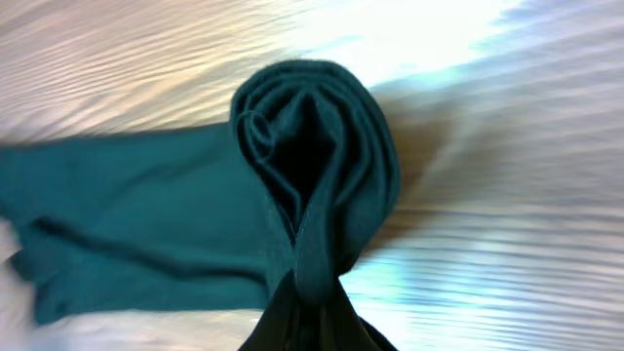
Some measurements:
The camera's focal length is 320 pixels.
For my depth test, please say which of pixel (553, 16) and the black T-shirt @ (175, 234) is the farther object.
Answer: the black T-shirt @ (175, 234)
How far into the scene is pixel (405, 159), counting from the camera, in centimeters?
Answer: around 21.0 cm
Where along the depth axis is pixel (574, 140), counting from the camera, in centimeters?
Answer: around 17.2 cm
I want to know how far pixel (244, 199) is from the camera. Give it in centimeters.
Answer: around 26.0 cm
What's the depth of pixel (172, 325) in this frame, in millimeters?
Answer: around 355 mm
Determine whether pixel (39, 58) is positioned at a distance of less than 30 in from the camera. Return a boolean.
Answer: true
